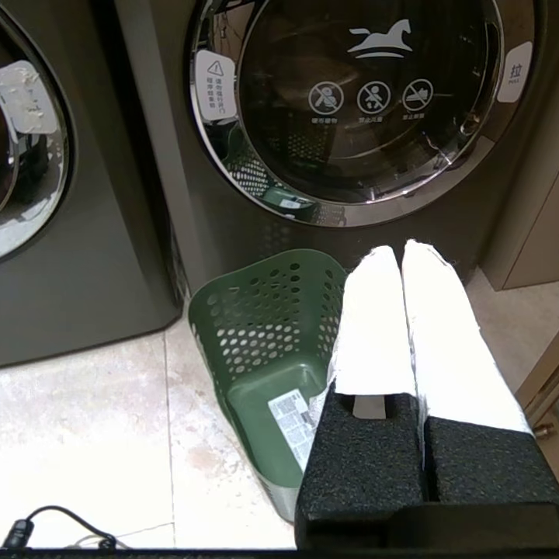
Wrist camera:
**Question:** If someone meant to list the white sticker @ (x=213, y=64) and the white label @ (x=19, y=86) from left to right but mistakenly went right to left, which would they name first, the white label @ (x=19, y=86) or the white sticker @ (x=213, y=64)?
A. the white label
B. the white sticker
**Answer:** B

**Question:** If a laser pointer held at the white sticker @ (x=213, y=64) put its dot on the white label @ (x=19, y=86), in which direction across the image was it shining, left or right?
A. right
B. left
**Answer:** B

